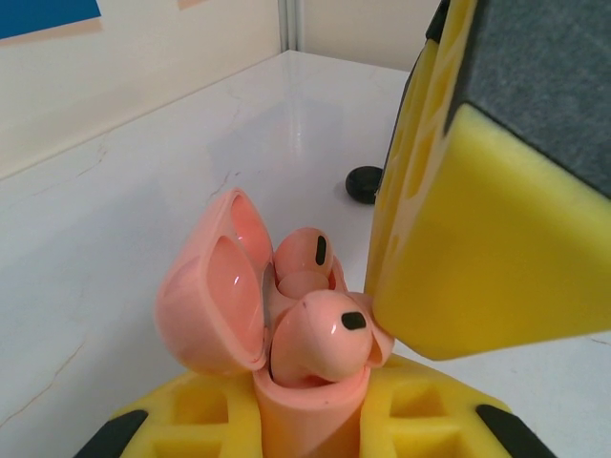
| distant one of the charging case located at 204,305, the dark blob located at 364,183 | The dark blob |
| pixel 423,412 z distance from camera | 7.0 cm |
| pixel 275,131 depth | 50.4 cm |
| closest between pixel 516,379 and pixel 489,129 | Pixel 489,129 |
| pixel 54,339 camera depth | 27.1 cm |
| pixel 174,121 camera range | 53.4 cm |
| est. distance pixel 489,129 to the dark blob located at 364,183 | 33.7 cm |
| measured depth of pixel 346,201 | 38.4 cm |
